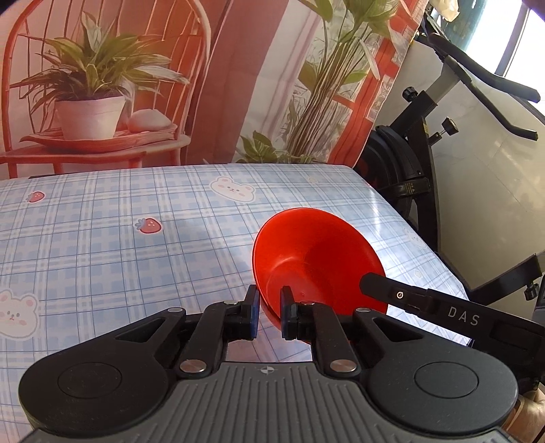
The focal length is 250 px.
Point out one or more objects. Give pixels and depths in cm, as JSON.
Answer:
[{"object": "black exercise bike", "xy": [415, 170], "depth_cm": 68.2}, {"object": "red plastic bowl", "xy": [316, 258], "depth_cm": 22.7}, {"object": "blue plaid tablecloth", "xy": [102, 252], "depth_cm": 23.0}]

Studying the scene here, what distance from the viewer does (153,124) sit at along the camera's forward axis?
1.452 feet

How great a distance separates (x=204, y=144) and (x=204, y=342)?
542mm

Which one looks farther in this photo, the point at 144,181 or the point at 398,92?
the point at 398,92

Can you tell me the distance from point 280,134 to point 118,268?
508 mm

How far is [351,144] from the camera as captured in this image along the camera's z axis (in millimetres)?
696

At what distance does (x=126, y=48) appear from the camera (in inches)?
11.74

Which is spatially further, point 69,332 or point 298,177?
point 298,177

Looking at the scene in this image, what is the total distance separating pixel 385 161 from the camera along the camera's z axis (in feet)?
2.508

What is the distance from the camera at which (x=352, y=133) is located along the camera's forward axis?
0.668m

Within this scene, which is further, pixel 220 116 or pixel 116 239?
pixel 220 116

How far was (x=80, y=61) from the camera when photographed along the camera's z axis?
0.268 metres

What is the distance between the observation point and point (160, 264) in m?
0.247

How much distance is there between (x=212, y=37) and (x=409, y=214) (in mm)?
749

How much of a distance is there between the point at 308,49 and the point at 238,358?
1.867 feet

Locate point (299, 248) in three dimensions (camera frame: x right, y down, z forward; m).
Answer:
(0.027, 0.016, 0.222)

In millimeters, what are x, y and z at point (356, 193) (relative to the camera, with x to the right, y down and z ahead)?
(177, -75, 484)

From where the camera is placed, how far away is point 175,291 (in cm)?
23.2
